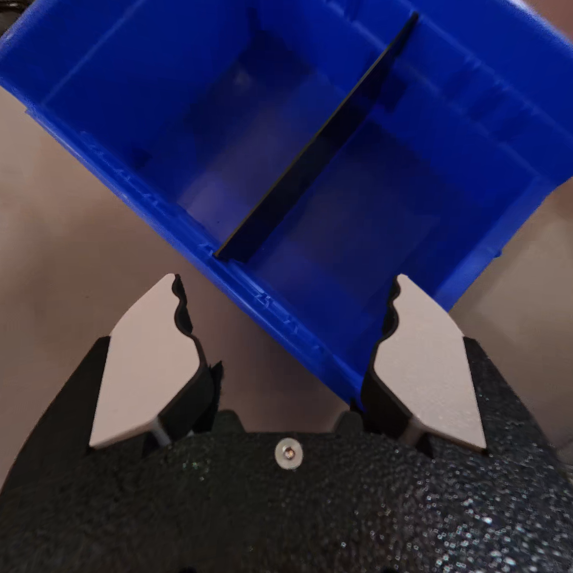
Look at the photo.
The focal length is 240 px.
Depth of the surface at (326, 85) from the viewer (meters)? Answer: 0.228m
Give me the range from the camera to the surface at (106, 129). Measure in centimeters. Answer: 18.4cm
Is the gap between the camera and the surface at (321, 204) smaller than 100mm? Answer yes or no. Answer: no
